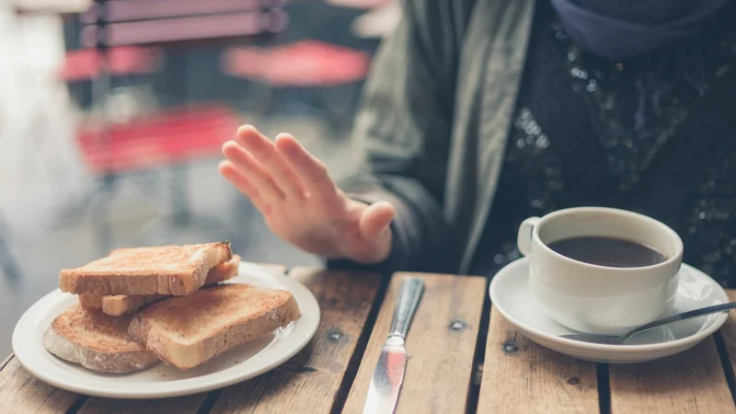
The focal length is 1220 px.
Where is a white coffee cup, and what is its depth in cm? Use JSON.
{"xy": [596, 282], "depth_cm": 77.9}
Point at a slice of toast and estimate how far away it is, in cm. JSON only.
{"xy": [147, 270], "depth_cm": 80.6}
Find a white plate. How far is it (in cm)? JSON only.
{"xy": [165, 373], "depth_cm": 77.8}
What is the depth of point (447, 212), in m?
1.12
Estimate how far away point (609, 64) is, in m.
1.05
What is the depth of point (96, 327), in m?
0.80
